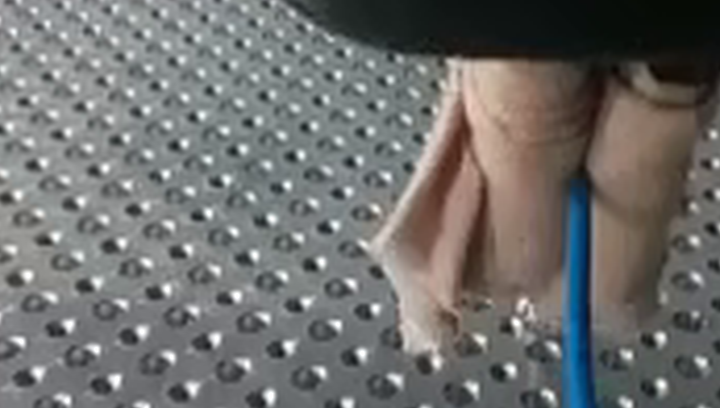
how far away is the surface at <318, 106> from the camera in this shot
(Unit: inches) Format: JSON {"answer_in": 18.3}
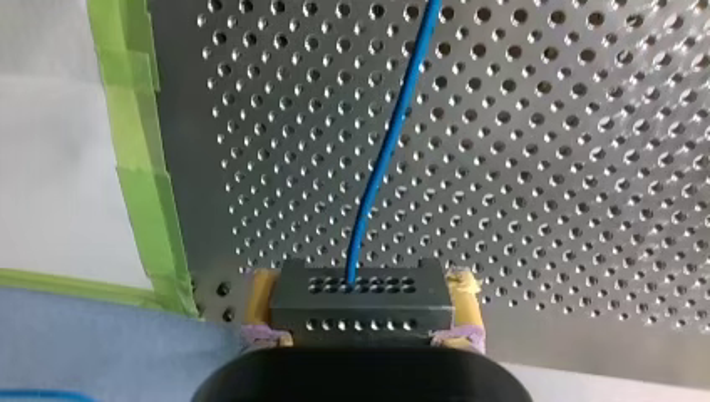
how far away is the dark connector block at <369, 317> from the camera in this shot
(Unit: inches) Format: JSON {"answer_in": 4.2}
